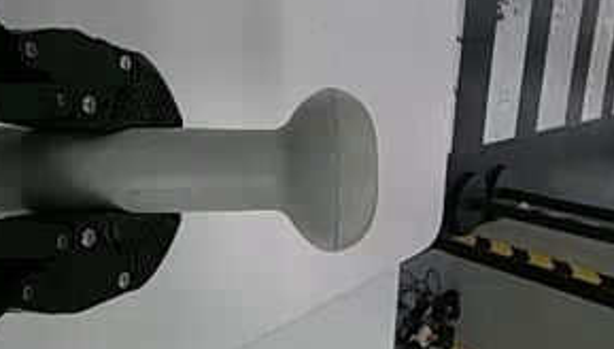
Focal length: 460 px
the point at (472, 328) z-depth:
2.33m.
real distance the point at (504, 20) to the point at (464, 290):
1.38m.
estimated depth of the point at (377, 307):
0.62m.
